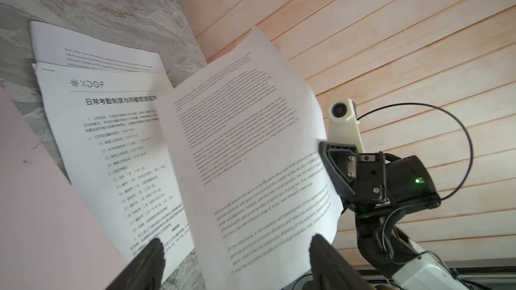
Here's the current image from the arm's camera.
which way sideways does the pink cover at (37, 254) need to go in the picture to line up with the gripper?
right
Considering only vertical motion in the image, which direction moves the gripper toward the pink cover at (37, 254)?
down
